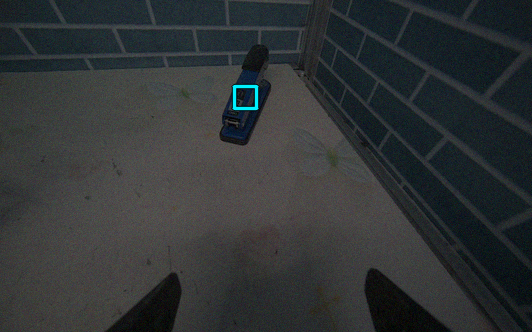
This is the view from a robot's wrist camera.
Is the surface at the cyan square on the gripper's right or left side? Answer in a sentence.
The surface at the cyan square lies to the gripper's left.
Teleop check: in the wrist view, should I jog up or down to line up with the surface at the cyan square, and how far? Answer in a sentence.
In the end effector frame, the vertical misalignment between the approach axis and the surface at the cyan square is 6.2 cm up.
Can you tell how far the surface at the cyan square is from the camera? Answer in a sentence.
The surface at the cyan square is at a depth of 23.2 cm.
